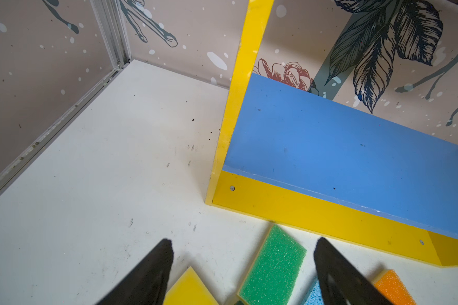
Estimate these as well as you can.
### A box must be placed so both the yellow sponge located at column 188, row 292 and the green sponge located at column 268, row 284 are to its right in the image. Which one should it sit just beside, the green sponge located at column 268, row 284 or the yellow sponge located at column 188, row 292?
The yellow sponge

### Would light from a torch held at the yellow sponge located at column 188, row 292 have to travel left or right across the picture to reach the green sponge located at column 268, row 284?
Right

